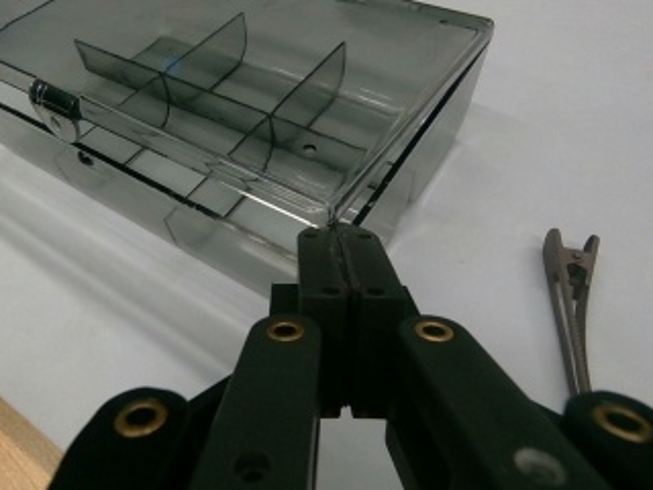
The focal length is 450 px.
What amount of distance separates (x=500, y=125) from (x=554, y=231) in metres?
0.070

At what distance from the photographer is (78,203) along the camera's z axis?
0.593 ft

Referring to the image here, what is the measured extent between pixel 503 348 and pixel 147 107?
0.173 meters

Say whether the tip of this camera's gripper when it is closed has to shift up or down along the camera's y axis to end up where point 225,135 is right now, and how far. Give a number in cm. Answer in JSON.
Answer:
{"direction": "up", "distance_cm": 5.5}

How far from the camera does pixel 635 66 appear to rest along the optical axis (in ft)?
0.759

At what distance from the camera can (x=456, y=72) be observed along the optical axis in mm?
154

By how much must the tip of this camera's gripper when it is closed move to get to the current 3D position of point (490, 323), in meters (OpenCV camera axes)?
(0.053, 0.019, 0.037)

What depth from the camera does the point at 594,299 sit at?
15.5cm

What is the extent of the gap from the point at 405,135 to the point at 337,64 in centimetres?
8.6

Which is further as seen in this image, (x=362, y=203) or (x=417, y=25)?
(x=417, y=25)

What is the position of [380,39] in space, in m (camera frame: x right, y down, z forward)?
(0.023, -0.088, 0.191)

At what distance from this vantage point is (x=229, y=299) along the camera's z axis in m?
0.155

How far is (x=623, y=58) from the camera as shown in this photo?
236mm

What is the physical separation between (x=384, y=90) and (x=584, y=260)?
11.5 centimetres

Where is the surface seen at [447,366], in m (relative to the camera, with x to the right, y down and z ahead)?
(0.017, 0.017, 0.063)

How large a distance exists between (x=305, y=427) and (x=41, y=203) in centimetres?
18.0

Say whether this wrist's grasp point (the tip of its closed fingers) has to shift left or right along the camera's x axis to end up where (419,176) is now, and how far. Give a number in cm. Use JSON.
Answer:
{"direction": "right", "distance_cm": 3.2}

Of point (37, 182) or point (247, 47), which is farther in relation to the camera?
point (247, 47)

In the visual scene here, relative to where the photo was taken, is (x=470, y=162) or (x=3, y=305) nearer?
(x=3, y=305)

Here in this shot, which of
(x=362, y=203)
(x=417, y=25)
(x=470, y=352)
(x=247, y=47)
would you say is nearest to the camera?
(x=470, y=352)

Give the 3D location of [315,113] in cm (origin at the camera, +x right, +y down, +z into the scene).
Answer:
(-0.5, -6.1, 20.7)

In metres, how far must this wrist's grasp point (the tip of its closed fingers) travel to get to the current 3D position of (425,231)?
0.070

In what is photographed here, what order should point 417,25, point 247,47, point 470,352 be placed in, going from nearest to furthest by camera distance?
point 470,352, point 417,25, point 247,47

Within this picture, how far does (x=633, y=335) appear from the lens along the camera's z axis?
0.147m

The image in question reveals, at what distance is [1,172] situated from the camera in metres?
0.192

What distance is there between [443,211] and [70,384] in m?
0.146

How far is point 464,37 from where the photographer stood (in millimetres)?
170
